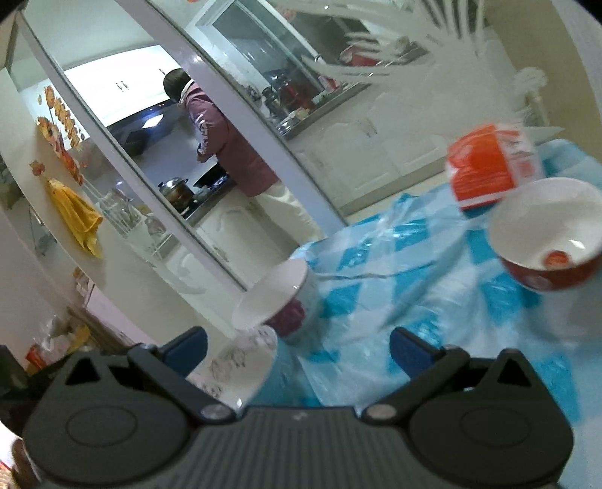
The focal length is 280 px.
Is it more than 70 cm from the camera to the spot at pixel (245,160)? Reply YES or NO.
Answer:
YES
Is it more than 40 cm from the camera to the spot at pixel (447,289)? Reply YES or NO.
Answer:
NO
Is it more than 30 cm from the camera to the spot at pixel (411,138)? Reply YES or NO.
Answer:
YES
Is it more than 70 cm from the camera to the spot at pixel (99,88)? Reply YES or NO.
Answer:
YES
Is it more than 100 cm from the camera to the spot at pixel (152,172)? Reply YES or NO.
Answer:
YES
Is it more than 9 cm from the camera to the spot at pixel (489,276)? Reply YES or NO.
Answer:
YES
